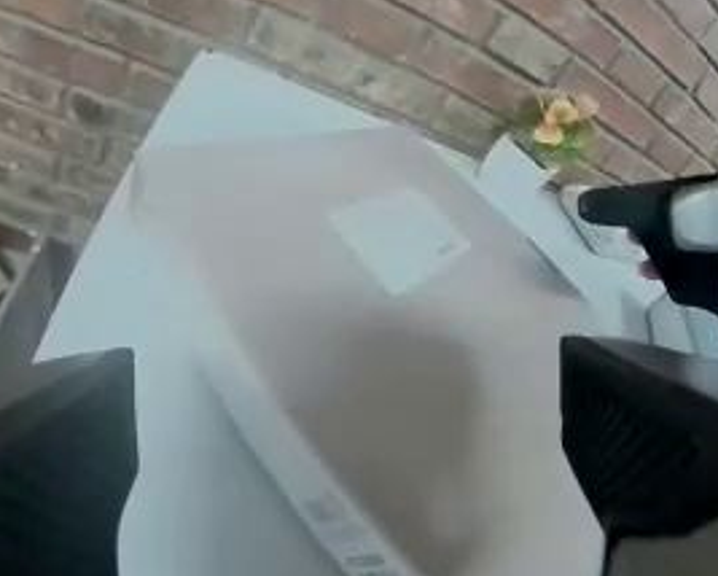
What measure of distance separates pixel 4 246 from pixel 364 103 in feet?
1.816

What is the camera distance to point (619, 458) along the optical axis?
0.090 m

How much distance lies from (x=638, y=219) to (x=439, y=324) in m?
0.169

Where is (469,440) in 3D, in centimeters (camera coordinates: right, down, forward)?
(4.4, 6.4, 17.1)

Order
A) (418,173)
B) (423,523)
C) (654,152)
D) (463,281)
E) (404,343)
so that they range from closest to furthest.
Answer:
(423,523), (404,343), (463,281), (418,173), (654,152)

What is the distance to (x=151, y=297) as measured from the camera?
0.197 metres

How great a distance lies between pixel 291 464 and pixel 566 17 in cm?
50.4

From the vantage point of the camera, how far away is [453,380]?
18.5 centimetres

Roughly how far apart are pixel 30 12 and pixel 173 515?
48.9 cm

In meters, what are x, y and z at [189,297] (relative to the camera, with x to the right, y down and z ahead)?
(-0.068, 0.006, 0.162)

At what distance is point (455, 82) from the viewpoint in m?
0.428

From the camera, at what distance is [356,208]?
0.221 m

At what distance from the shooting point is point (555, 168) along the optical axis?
44.8cm

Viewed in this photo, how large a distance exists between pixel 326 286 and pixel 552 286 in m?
0.175

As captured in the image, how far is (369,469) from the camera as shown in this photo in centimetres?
14.4

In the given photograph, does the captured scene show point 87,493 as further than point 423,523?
No

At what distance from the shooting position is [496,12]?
0.362 metres

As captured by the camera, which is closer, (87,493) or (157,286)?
(87,493)

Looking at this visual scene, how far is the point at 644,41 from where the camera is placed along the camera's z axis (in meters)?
0.401

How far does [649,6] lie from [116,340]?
2.055 ft

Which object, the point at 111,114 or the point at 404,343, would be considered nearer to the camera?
the point at 404,343

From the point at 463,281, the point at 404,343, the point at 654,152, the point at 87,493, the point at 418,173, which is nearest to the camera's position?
the point at 87,493

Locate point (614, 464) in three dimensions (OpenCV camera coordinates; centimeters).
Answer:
(6.0, 4.6, 9.2)
